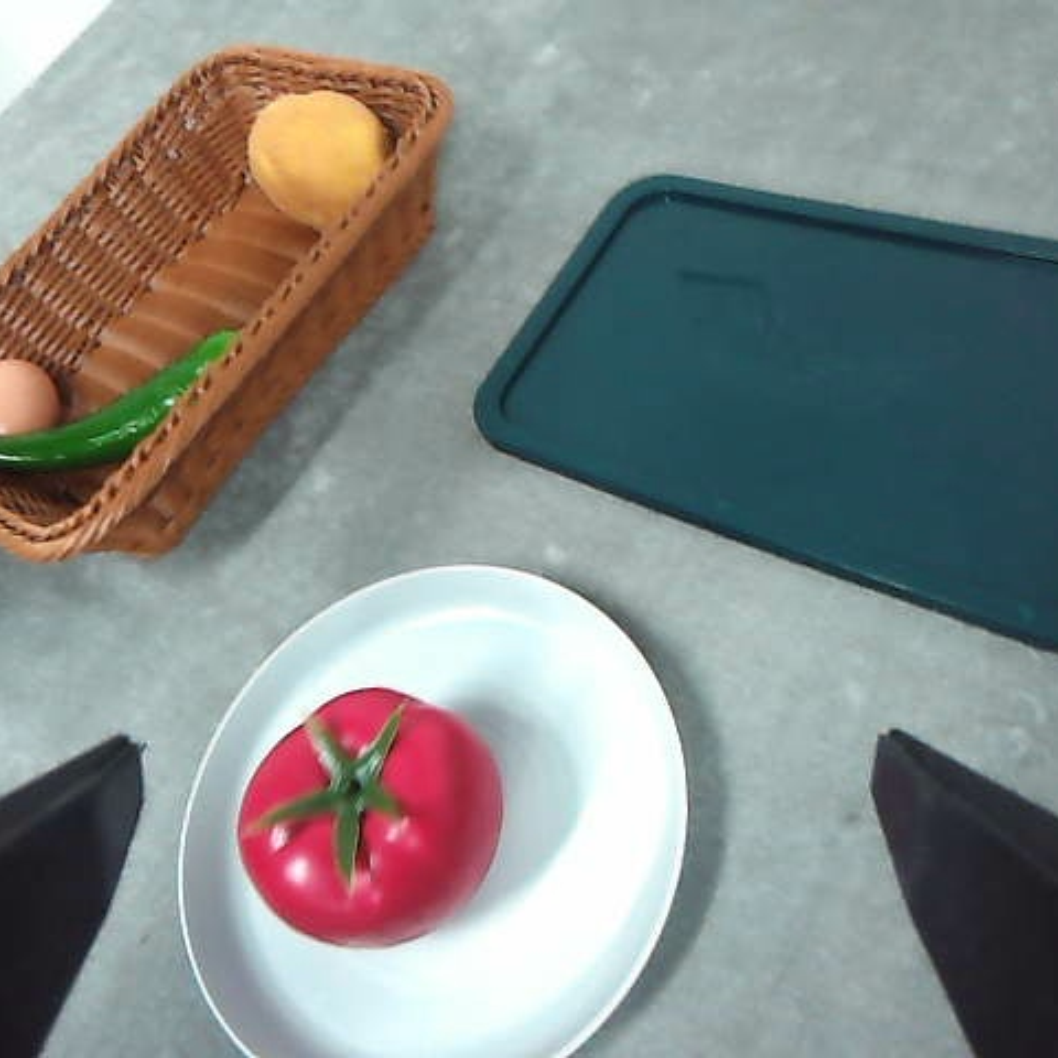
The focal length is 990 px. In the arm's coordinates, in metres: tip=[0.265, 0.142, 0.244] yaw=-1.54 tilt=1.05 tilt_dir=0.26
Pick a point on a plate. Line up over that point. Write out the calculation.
Plate: at (530, 968)
Spot straight below the gripper: (774, 1048)
Error right in the picture ≈ -0.072 m
Error up in the picture ≈ 0.025 m
Picture right, in the arm's axes = (cos(yaw), sin(yaw)) = (cos(-1.54), sin(-1.54)) = (0.031, -1.000)
Picture up, in the arm's axes = (-sin(yaw), cos(yaw)) = (1.000, 0.031)
Move = error right × picture right + error up × picture up = -0.072 × (0.031, -1.000) + 0.025 × (1.000, 0.031) = (0.023, 0.073) m
New position = tip + move = (0.265, 0.142) + (0.023, 0.073) = (0.288, 0.215) m
Length of the move = √(0.023² + 0.073²) = 0.077 m
Lined up before the move (within 0.02 m)? 0.077 ≥ 0.02, so no
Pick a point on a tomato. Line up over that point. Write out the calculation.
Tomato: at (373, 810)
Spot straight below the gripper: (774, 1048)
Error right in the picture ≈ -0.099 m
Error up in the picture ≈ 0.059 m
Picture right, in the arm's axes = (cos(yaw), sin(yaw)) = (cos(-1.54), sin(-1.54)) = (0.031, -1.000)
Picture up, in the arm's axes = (-sin(yaw), cos(yaw)) = (1.000, 0.031)
Move = error right × picture right + error up × picture up = -0.099 × (0.031, -1.000) + 0.059 × (1.000, 0.031) = (0.056, 0.101) m
New position = tip + move = (0.265, 0.142) + (0.056, 0.101) = (0.321, 0.243) m
Length of the move = √(0.056² + 0.101²) = 0.115 m
Lined up before the move (within 0.02 m)? 0.115 ≥ 0.02, so no
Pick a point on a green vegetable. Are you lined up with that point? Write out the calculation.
Green vegetable: at (100, 439)
Spot straight below the gripper: (774, 1048)
Error right in the picture ≈ -0.260 m
Error up in the picture ≈ 0.257 m
Picture right, in the arm's axes = (cos(yaw), sin(yaw)) = (cos(-1.54), sin(-1.54)) = (0.031, -1.000)
Picture up, in the arm's axes = (-sin(yaw), cos(yaw)) = (1.000, 0.031)
Move = error right × picture right + error up × picture up = -0.260 × (0.031, -1.000) + 0.257 × (1.000, 0.031) = (0.249, 0.268) m
New position = tip + move = (0.265, 0.142) + (0.249, 0.268) = (0.514, 0.410) m
Length of the move = √(0.249² + 0.268²) = 0.366 m
Lined up (within 0.02 m)? 0.366 ≥ 0.02, so no
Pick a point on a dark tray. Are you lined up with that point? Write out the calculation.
Dark tray: at (937, 413)
Spot straight below the gripper: (774, 1048)
Error right in the picture ≈ 0.092 m
Error up in the picture ≈ 0.203 m
Picture right, in the arm's axes = (cos(yaw), sin(yaw)) = (cos(-1.54), sin(-1.54)) = (0.031, -1.000)
Picture up, in the arm's axes = (-sin(yaw), cos(yaw)) = (1.000, 0.031)
Move = error right × picture right + error up × picture up = 0.092 × (0.031, -1.000) + 0.203 × (1.000, 0.031) = (0.206, -0.086) m
New position = tip + move = (0.265, 0.142) + (0.206, -0.086) = (0.471, 0.056) m
Length of the move = √(0.206² + (-0.086)²) = 0.223 m
Lined up (within 0.02 m)? 0.223 ≥ 0.02, so no
